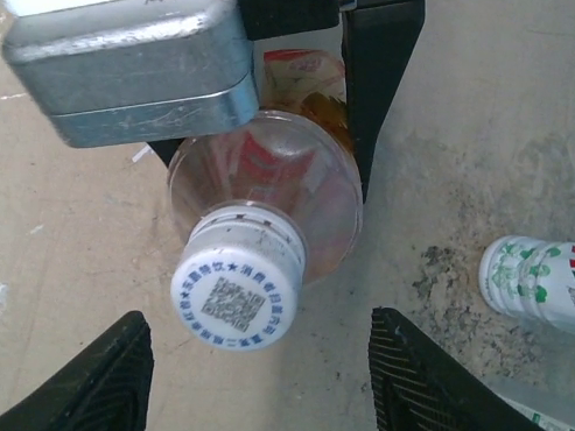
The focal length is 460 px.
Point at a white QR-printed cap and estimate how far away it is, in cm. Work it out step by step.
Position in the image: (237, 280)
Edge pixels: (223, 348), (252, 207)
Size in pixels = √((252 - 223)² + (348 - 207)²) = 144 px
True size ≈ 3.4 cm
Depth = focal length · true size / size in pixels = 460 · 3.4 / 144 = 10.9 cm
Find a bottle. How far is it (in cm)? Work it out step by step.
Position in the image: (569, 285)
Edge pixels: (550, 323), (562, 243)
Size in pixels = √((562 - 550)² + (323 - 243)²) = 81 px
True size ≈ 5.8 cm
Depth = focal length · true size / size in pixels = 460 · 5.8 / 81 = 32.9 cm
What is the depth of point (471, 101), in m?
0.390
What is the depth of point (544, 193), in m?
0.416
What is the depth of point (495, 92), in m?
0.398
